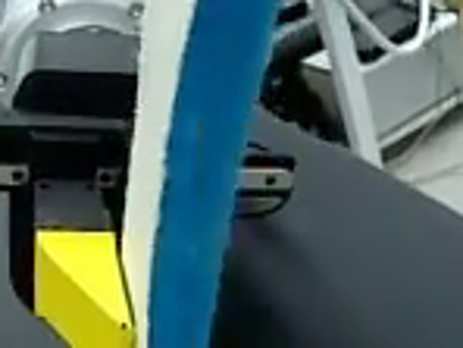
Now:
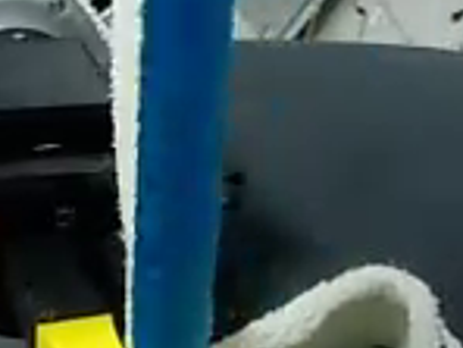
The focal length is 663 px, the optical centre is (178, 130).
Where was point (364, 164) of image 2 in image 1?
[385, 325]
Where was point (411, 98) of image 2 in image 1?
[455, 281]
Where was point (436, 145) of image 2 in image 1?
[454, 338]
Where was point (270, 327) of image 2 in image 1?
out of view
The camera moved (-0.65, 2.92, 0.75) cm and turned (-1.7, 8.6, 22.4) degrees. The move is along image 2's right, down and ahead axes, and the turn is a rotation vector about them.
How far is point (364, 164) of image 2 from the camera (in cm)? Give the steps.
Same point in image 1: (385, 325)
Lens distortion: too large to triangulate
Estimated depth ≈ 27.3 cm
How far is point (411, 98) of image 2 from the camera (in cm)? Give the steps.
Same point in image 1: (455, 281)
Lens distortion: too large to triangulate
Estimated depth ≈ 28.2 cm
